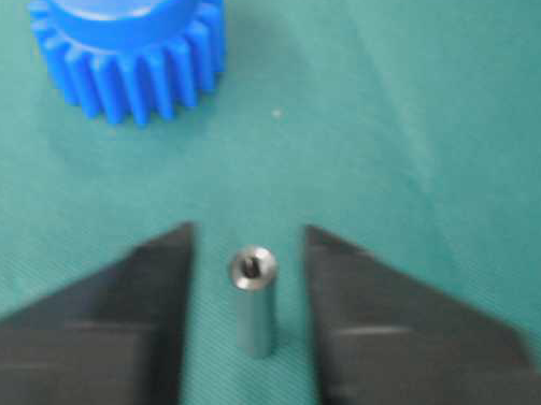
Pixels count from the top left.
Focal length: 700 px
In this picture, how far from the camera is the green cloth located at <426, 112>? Use cm.
24.6
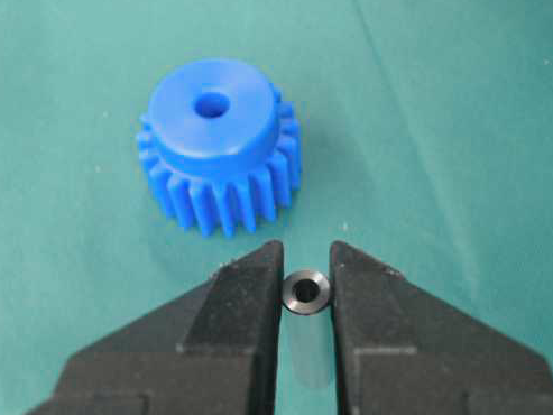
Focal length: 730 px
In this picture, how far from the camera is point <42, 195>? Use cm.
31.5
